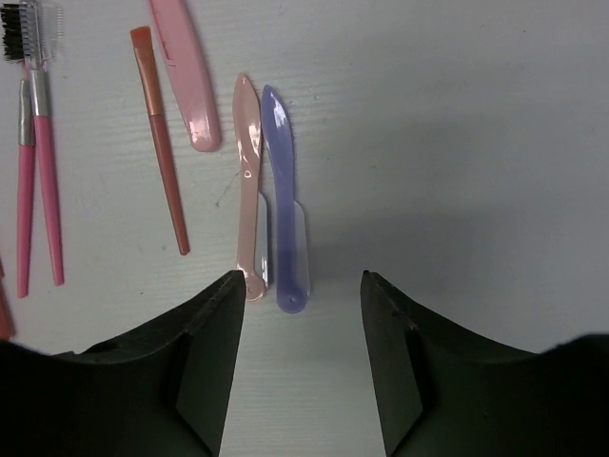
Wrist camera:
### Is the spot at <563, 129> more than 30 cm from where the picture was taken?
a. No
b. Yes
a

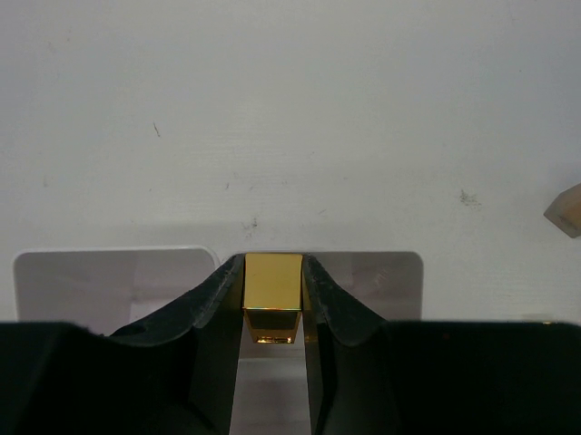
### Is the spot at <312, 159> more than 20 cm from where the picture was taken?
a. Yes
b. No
a

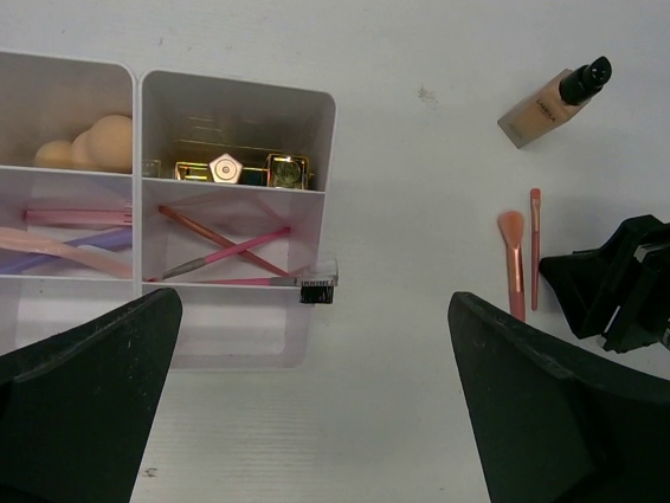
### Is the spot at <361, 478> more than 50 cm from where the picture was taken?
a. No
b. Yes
a

